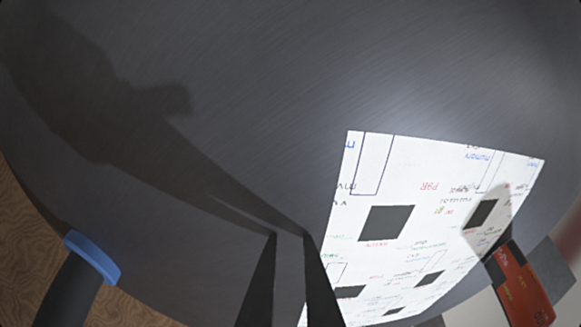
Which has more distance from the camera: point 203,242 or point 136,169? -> Point 203,242 is deeper.
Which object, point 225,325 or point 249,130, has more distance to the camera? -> Farther: point 225,325
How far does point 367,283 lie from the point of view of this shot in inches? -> I'd estimate 5.8 inches.
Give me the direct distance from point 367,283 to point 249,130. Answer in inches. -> Straight line: 6.2 inches.
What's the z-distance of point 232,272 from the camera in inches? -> The camera is 5.4 inches from point 232,272.
